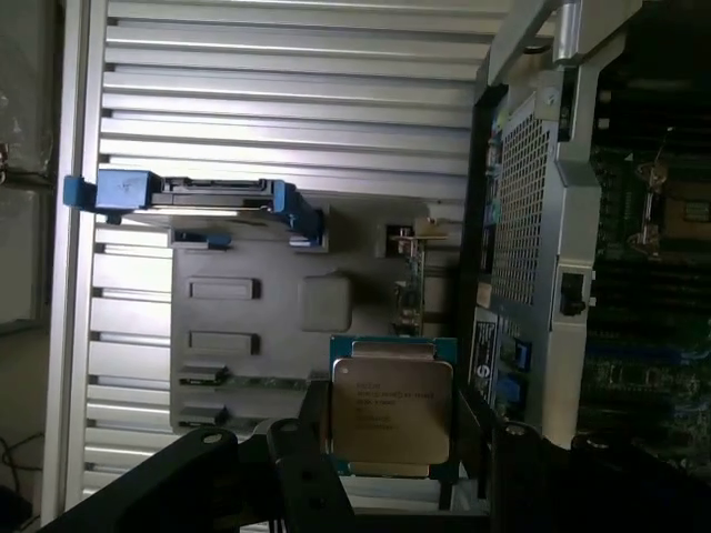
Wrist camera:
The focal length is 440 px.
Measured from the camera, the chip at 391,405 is 0.139 m away.
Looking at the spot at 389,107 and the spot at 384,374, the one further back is the spot at 389,107.
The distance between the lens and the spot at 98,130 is 0.383 m.
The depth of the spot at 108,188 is 0.221 m.
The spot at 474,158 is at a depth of 0.347 m.
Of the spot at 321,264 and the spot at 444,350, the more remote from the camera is the spot at 321,264.
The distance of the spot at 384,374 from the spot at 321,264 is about 0.237 m.
